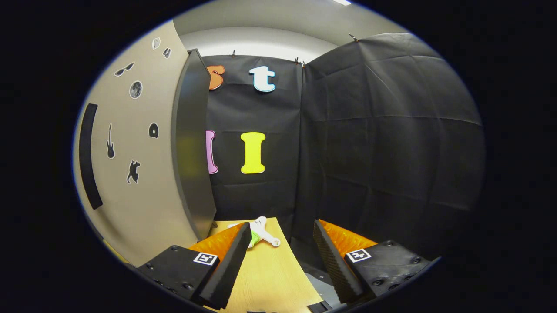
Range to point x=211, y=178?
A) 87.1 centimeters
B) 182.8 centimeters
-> A
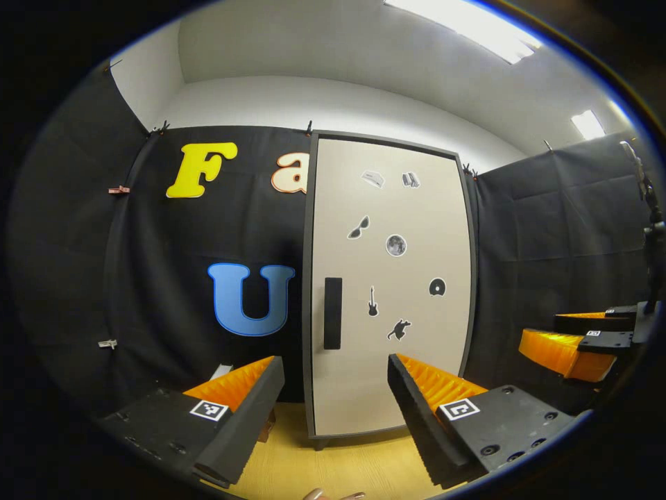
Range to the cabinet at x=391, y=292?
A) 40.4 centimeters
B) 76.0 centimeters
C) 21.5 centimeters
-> A
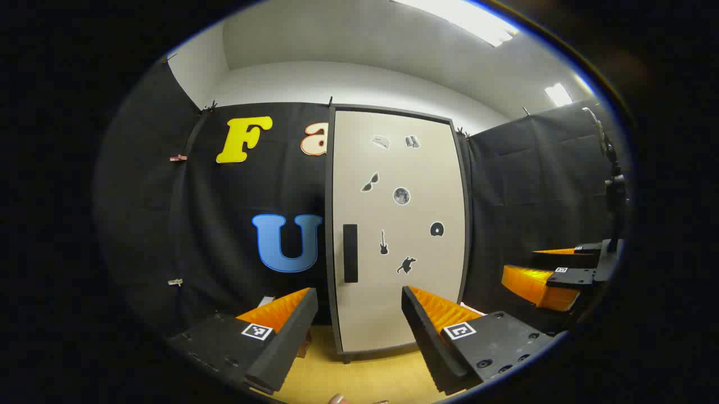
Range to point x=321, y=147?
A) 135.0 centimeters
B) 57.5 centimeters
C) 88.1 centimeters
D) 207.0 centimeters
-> C
